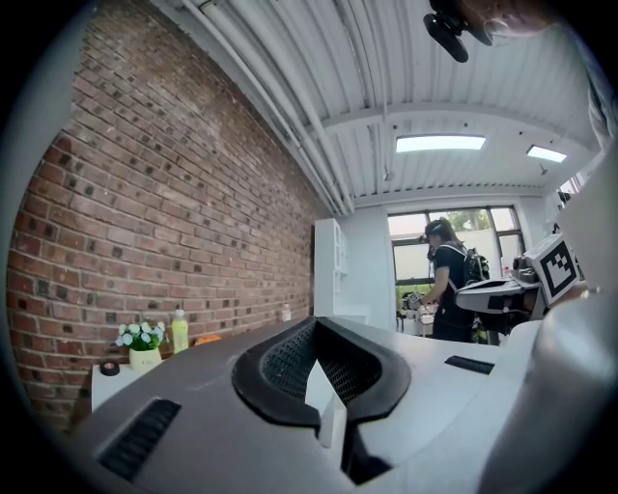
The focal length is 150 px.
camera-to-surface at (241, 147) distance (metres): 0.870
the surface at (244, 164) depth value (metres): 0.907
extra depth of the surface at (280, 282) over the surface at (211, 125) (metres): 0.594
